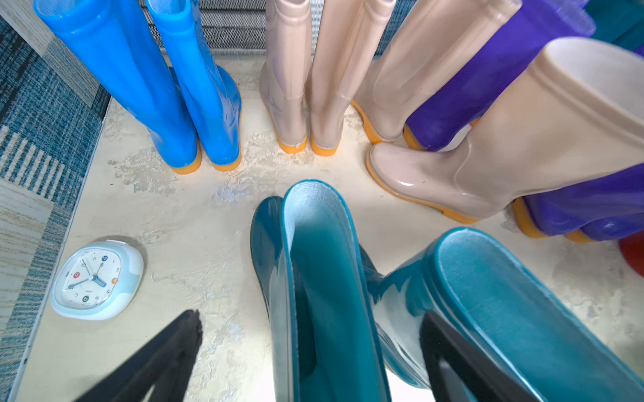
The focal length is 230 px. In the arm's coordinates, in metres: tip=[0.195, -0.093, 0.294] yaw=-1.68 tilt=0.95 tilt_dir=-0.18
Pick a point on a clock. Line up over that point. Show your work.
Clock: at (97, 282)
Spot straight below the gripper: (293, 321)
Error right in the image ≈ -0.274 m
Error up in the image ≈ 0.046 m
Image right, in the arm's axes = (cos(yaw), sin(yaw)) = (cos(-1.68), sin(-1.68)) = (-0.109, -0.994)
Image up, in the arm's axes = (-sin(yaw), cos(yaw)) = (0.994, -0.109)
Move = error right × image right + error up × image up = -0.274 × (-0.109, -0.994) + 0.046 × (0.994, -0.109) = (0.076, 0.267) m
Target = tip + move = (0.195, -0.093) + (0.076, 0.267) = (0.271, 0.174) m
Length of the move = √(0.076² + 0.267²) = 0.278 m
Lined up before the move (within 0.02 m)? 0.278 ≥ 0.02, so no
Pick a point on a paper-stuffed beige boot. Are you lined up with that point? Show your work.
Paper-stuffed beige boot: at (446, 29)
Spot straight below the gripper: (293, 321)
Error right in the image ≈ 0.201 m
Error up in the image ≈ 0.346 m
Image right, in the arm's axes = (cos(yaw), sin(yaw)) = (cos(-1.68), sin(-1.68)) = (-0.109, -0.994)
Image up, in the arm's axes = (-sin(yaw), cos(yaw)) = (0.994, -0.109)
Move = error right × image right + error up × image up = 0.201 × (-0.109, -0.994) + 0.346 × (0.994, -0.109) = (0.322, -0.238) m
Target = tip + move = (0.195, -0.093) + (0.322, -0.238) = (0.517, -0.331) m
Length of the move = √(0.322² + (-0.238)²) = 0.400 m
Lined up (within 0.02 m)? 0.400 ≥ 0.02, so no
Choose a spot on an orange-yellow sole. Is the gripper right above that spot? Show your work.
Orange-yellow sole: at (457, 216)
Spot straight below the gripper: (293, 321)
Error right in the image ≈ 0.302 m
Error up in the image ≈ 0.162 m
Image right, in the arm's axes = (cos(yaw), sin(yaw)) = (cos(-1.68), sin(-1.68)) = (-0.109, -0.994)
Image up, in the arm's axes = (-sin(yaw), cos(yaw)) = (0.994, -0.109)
Move = error right × image right + error up × image up = 0.302 × (-0.109, -0.994) + 0.162 × (0.994, -0.109) = (0.128, -0.318) m
Target = tip + move = (0.195, -0.093) + (0.128, -0.318) = (0.323, -0.411) m
Length of the move = √(0.128² + (-0.318)²) = 0.343 m
Lined up (within 0.02 m)? 0.343 ≥ 0.02, so no
